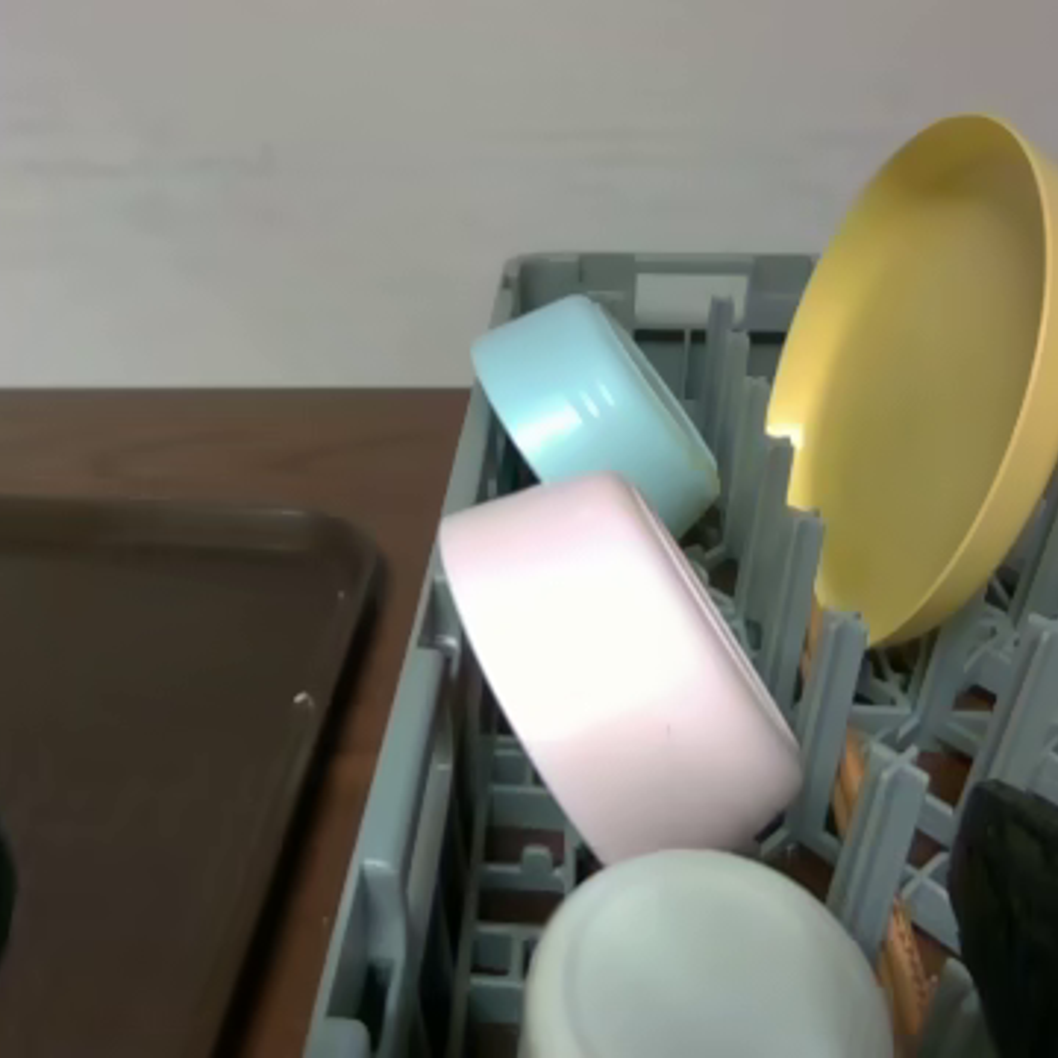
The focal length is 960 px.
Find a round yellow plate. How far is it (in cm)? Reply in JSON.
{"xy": [936, 368], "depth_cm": 32.9}
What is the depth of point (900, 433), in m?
0.339
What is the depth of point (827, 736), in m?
0.266
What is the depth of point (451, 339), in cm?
60.4
